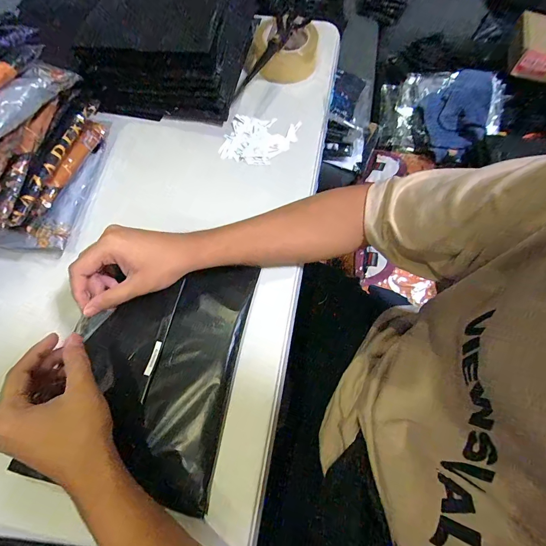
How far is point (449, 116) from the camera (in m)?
0.87
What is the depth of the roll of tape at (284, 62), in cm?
57.8
